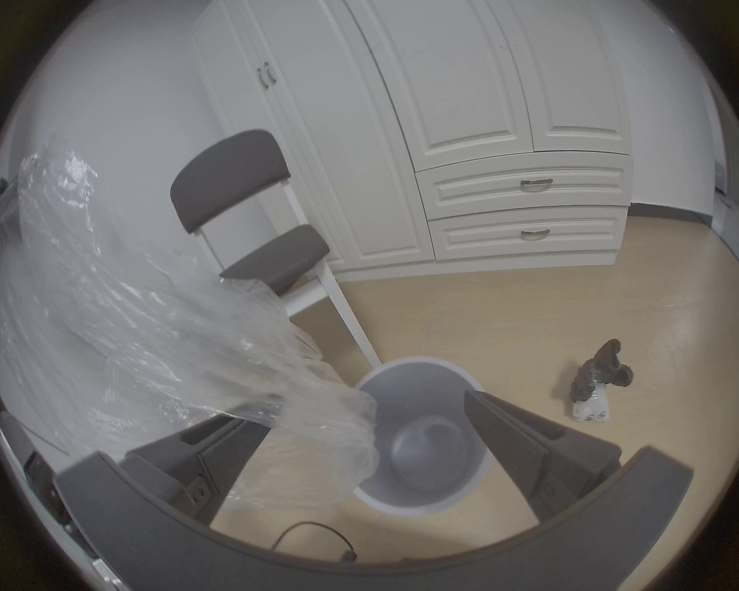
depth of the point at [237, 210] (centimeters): 100.4
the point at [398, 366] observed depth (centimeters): 32.4
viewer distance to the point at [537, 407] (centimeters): 34.1
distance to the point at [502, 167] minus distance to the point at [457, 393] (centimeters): 19.1
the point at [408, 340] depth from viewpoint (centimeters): 65.7
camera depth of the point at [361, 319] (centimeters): 83.3
